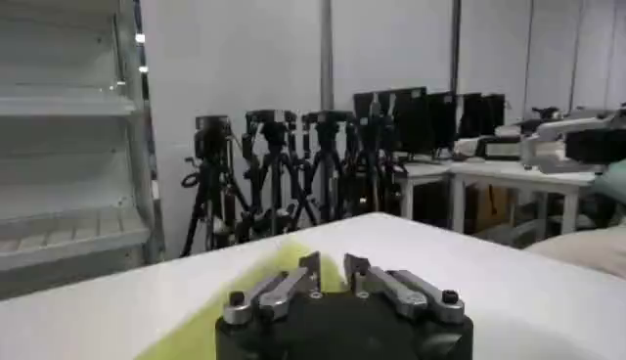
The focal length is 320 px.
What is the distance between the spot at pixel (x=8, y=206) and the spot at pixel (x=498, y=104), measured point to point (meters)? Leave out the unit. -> 2.73
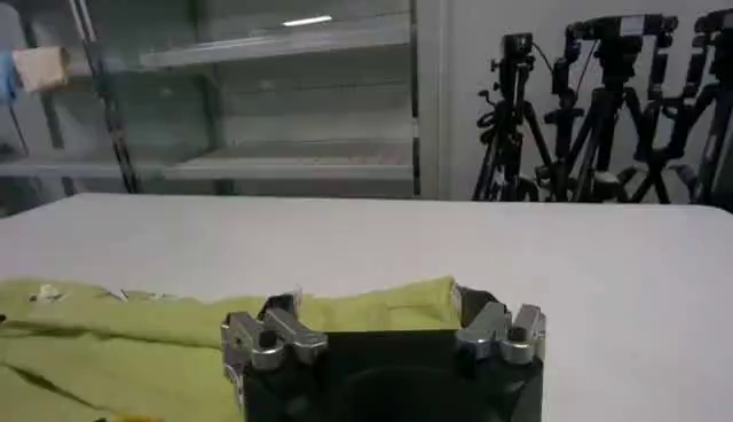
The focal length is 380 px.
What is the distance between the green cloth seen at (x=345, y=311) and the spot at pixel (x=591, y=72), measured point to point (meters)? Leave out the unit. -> 1.36
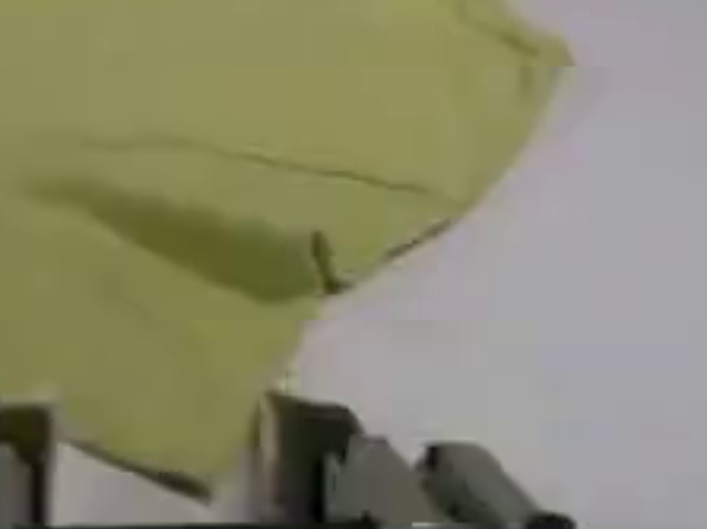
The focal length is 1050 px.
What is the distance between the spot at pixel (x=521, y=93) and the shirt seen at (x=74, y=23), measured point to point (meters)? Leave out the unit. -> 0.17
